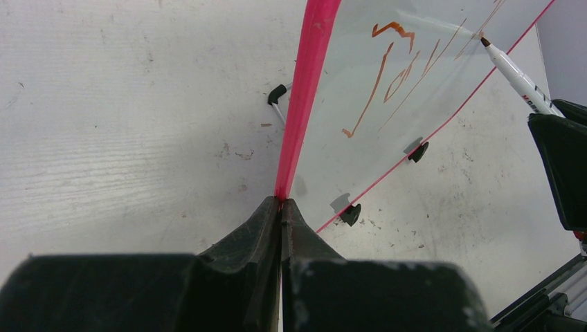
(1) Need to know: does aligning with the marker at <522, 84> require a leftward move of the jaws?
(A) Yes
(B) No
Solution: B
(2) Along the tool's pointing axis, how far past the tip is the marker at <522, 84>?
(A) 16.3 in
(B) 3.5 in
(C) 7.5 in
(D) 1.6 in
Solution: B
